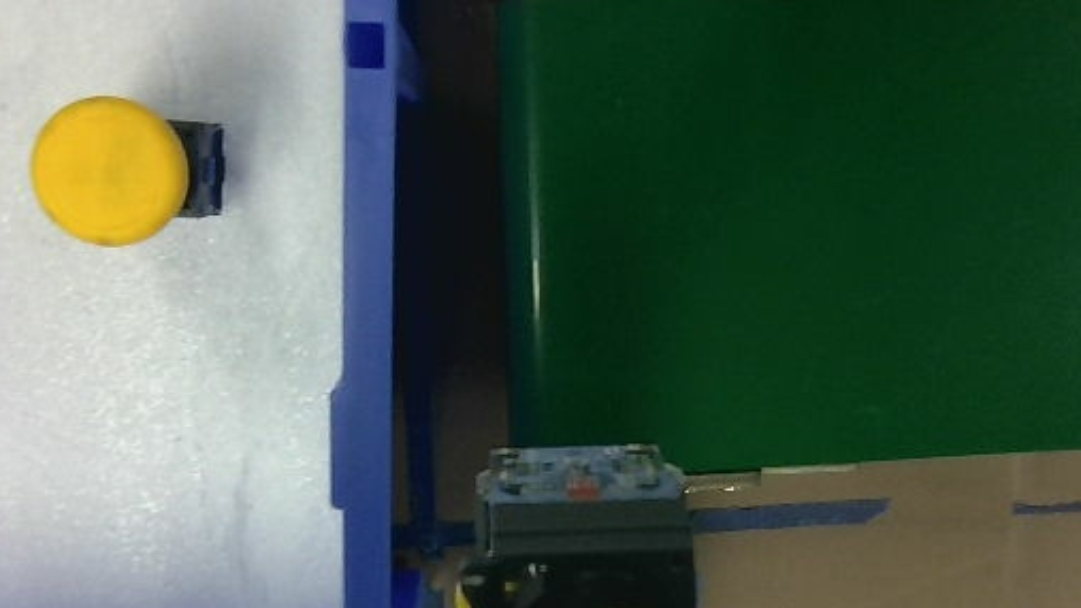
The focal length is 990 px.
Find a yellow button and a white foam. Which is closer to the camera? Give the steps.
Yellow button: at (107, 169), depth ≈ 27.4 cm
White foam: at (107, 410), depth ≈ 31.5 cm
Comparison: 27.4 < 31.5
Closer: yellow button
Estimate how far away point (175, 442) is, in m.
0.318
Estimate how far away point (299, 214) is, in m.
0.314
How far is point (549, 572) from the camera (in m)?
0.156
